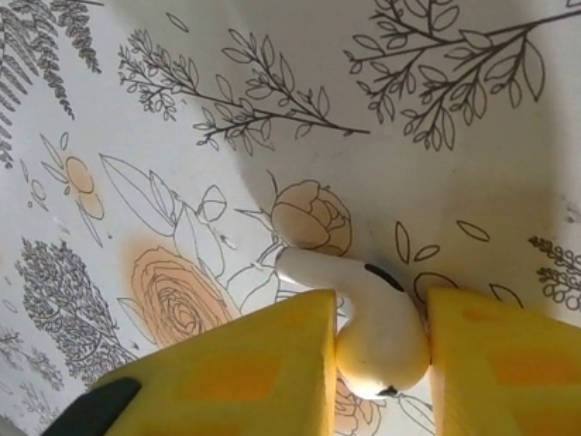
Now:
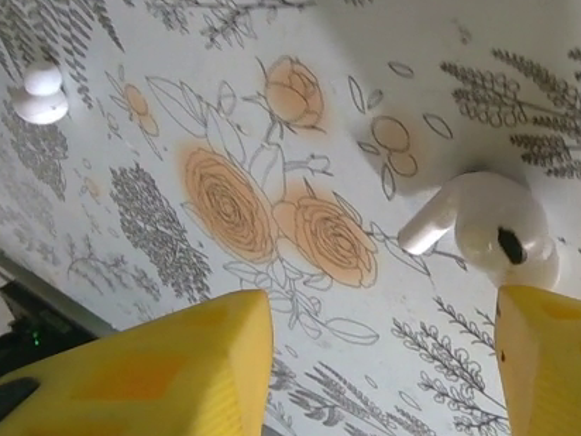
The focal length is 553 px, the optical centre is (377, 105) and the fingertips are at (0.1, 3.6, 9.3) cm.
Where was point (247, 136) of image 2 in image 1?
[233, 249]
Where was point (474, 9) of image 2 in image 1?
out of view
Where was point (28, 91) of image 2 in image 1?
out of view
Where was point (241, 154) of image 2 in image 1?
[219, 267]
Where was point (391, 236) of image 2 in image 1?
[409, 395]
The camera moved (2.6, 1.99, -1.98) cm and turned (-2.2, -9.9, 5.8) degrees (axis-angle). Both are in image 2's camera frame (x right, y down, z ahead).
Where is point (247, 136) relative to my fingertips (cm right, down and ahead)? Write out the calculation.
In image 1: (233, 249)
Lens distortion: small
Without the rotation = (233, 249) rotated by (2.2, 9.9, -5.8) degrees = (346, 232)
Parallax in x = 346 - 247 = 99 px
Pixels from centre = 346 - 377 = -31 px
Depth = (focal length × move right - pixels from centre × move ahead) / parallax = (553 × 2.6 - (-31) × (-1.98)) / 99 = (1437.8 - 61.38) / 99 = 1376.42 / 99 = 13.9 cm
Right of the camera = (x - centre x) × depth / focal length = (247 - 377) × 13.9 / 553 = -3.3 cm
Down from the camera = (y - centre y) × depth / focal length = (136 - 105) × 13.9 / 553 = 0.8 cm
Offset = (right, down, depth) - fingertips = (-3.3, 0.8, 13.9) - (0.1, 3.6, 9.3) = (-3.4, -2.8, 4.6) cm
Between the fingers? no
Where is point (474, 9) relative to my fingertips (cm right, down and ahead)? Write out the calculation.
In image 1: out of view, so can't triangulate
Depth by eye ≈ 8.6 cm
Right of the camera = (x - centre x) × depth / focal length = (474 - 377) × 8.6 / 553 = 1.5 cm
Down from the camera = (y - centre y) × depth / focal length = (9 - 105) × 8.6 / 553 = -1.5 cm
Offset = (right, down, depth) - fingertips = (1.5, -1.5, 8.6) - (0.1, 3.6, 9.3) = (1.4, -5.1, -0.7) cm
Between the fingers? no
